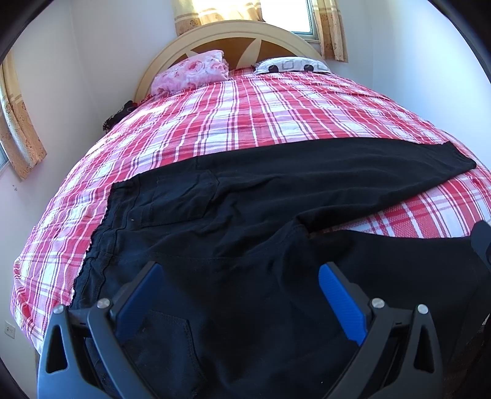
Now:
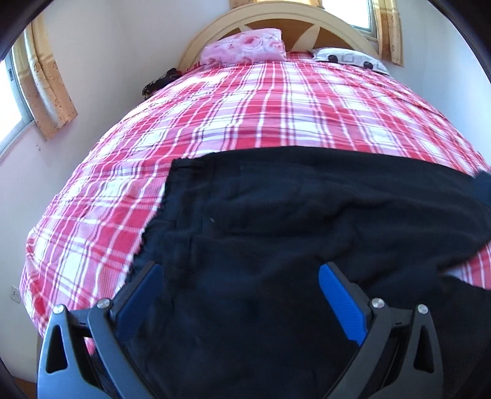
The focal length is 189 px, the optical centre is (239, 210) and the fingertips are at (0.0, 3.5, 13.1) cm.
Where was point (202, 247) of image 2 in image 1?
[123, 237]
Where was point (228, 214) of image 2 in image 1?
[142, 214]
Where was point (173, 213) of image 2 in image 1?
[110, 220]
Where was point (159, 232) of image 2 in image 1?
[100, 233]
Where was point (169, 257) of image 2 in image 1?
[104, 247]
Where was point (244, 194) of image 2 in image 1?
[155, 199]
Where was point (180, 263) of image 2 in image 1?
[109, 249]
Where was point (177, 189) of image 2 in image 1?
[114, 204]
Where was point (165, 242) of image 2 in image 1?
[103, 238]
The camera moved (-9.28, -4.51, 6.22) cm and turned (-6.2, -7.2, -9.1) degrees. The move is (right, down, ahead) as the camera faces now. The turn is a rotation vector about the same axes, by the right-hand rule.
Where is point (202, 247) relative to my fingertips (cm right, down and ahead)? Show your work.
Same point in image 1: (123, 237)
Lens distortion: too large to triangulate
Estimated depth ≈ 16.9 cm
Right of the camera = (x - centre x) · depth / focal length = (202 - 239) · 16.9 / 189 = -3.3 cm
Down from the camera = (y - centre y) · depth / focal length = (247 - 210) · 16.9 / 189 = 3.3 cm
From the fingertips = (right, down, depth) - fingertips = (-3.3, 3.3, 16.9) - (0.0, 3.5, 13.1) = (-3.3, -0.2, 3.8) cm
Between the fingers? no
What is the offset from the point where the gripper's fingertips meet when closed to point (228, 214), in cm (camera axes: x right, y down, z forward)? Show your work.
Same point in image 1: (142, 214)
Lens distortion: too large to triangulate
Estimated depth ≈ 19.6 cm
Right of the camera = (x - centre x) · depth / focal length = (228 - 239) · 19.6 / 189 = -1.1 cm
Down from the camera = (y - centre y) · depth / focal length = (214 - 210) · 19.6 / 189 = 0.4 cm
From the fingertips = (right, down, depth) - fingertips = (-1.1, 0.4, 19.6) - (0.0, 3.5, 13.1) = (-1.1, -3.1, 6.5) cm
Between the fingers? no
